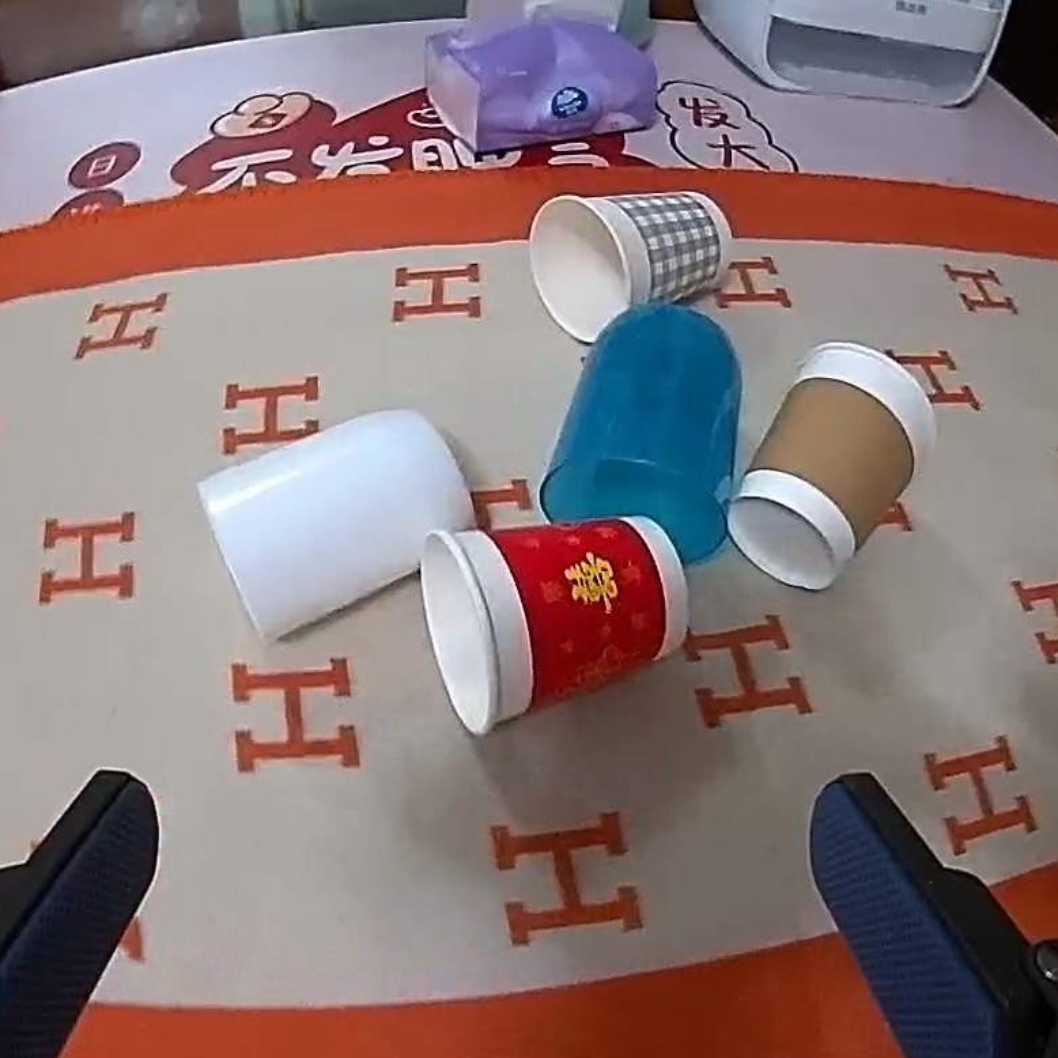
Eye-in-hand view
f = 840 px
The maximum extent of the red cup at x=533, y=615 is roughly 92 mm.
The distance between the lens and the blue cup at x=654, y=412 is 307 mm.
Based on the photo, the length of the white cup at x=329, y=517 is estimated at 91 mm.
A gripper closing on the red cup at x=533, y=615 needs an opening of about 57 mm.
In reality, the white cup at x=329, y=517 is 61 mm wide.
